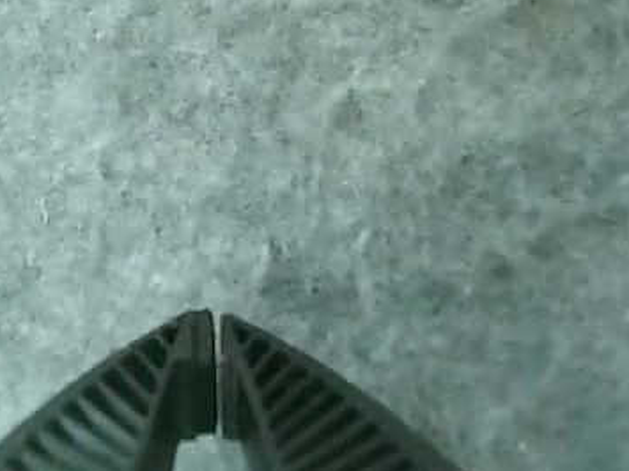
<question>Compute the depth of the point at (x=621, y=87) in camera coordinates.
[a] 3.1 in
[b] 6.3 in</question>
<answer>b</answer>
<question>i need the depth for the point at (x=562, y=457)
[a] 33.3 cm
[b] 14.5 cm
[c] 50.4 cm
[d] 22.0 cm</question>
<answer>b</answer>
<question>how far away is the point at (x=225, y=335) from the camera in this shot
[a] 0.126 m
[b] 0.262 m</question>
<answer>a</answer>
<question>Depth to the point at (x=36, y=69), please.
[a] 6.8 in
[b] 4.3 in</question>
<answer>a</answer>
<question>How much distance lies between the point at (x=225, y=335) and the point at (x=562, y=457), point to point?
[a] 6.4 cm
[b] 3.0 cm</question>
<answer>a</answer>
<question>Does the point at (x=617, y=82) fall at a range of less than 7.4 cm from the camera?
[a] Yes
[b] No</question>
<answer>b</answer>
